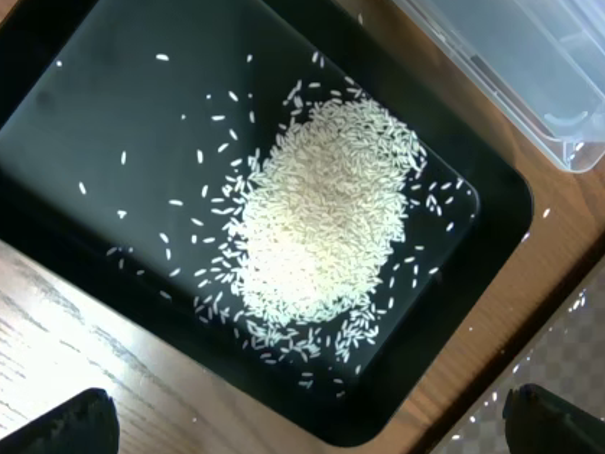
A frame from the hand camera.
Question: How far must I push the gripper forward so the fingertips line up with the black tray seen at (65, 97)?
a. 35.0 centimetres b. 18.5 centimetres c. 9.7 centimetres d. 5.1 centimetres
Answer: b.

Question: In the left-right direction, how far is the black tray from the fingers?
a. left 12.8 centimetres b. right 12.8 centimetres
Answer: a.

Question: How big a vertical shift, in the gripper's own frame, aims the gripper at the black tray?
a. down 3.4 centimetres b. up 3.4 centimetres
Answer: b.

